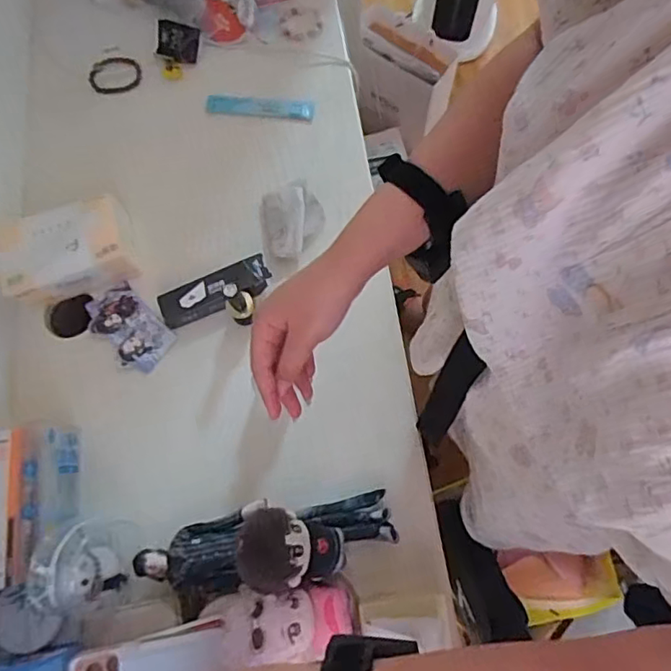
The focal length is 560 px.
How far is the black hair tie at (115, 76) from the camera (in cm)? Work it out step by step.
Edge pixels: (88, 76), (142, 76)
Physical span ≈ 8.0 cm
Span in the image = 142 − 88 = 54 px
Depth = focal length × physical span ÷ span in the image = 560 × 8.0 ÷ 54 = 83.0 cm
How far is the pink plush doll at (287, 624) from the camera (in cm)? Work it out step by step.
Edge pixels: (199, 620), (357, 612)
Physical span ≈ 15.2 cm
Span in the image = √((357 − 199)² + (620 − 612)²) = 158 px
Depth = focal length × physical span ÷ span in the image = 560 × 15.2 ÷ 158 = 53.9 cm
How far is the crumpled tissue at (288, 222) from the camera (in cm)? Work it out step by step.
Edge pixels: (292, 182), (292, 261)
Physical span ≈ 10.3 cm
Span in the image = 261 − 182 = 79 px
Depth = focal length × physical span ÷ span in the image = 560 × 10.3 ÷ 79 = 73.0 cm
